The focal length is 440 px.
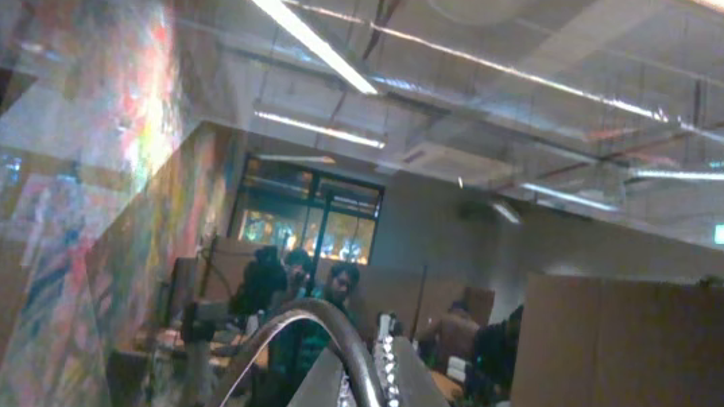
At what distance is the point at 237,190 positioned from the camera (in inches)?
29.92

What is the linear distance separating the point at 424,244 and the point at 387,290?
109mm

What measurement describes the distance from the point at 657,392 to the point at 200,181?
0.955m

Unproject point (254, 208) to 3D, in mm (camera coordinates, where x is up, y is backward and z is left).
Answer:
(-8, -761, 186)

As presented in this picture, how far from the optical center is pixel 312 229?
774 millimetres

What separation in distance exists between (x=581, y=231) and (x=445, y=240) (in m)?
0.299

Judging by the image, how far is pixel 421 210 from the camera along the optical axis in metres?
0.820

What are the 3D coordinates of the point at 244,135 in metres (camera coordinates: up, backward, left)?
(0.119, -0.771, 0.205)

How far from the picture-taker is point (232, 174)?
761 millimetres

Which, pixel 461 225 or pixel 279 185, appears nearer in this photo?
pixel 279 185

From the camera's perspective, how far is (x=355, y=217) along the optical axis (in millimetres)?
792

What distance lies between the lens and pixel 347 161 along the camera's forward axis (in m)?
0.803

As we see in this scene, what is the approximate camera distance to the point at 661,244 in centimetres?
91.1

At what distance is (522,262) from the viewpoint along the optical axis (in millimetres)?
854

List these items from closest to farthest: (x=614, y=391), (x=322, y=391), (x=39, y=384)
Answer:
(x=322, y=391), (x=39, y=384), (x=614, y=391)

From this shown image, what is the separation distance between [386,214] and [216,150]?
0.320 m

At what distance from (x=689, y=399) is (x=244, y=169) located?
964 mm

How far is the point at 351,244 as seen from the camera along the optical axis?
2.571 feet

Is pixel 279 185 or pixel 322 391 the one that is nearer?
pixel 322 391

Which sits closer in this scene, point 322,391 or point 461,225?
point 322,391

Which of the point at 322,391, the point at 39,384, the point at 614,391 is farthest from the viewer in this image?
the point at 614,391

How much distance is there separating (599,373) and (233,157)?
0.806 meters

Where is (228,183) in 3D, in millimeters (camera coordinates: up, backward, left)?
(34, -759, 230)
